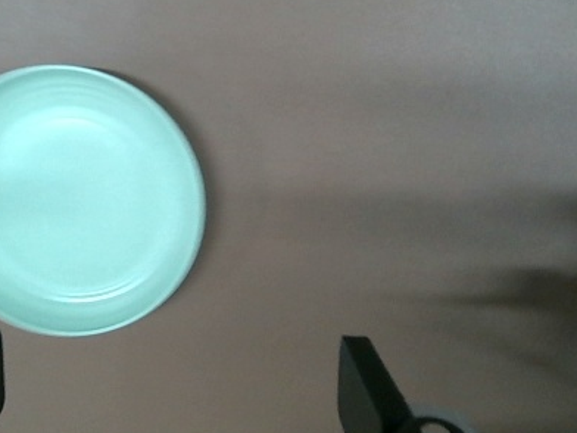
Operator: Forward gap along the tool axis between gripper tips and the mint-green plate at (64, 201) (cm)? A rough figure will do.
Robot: 26
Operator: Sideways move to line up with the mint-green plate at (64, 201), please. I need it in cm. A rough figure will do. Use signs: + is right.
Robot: -10
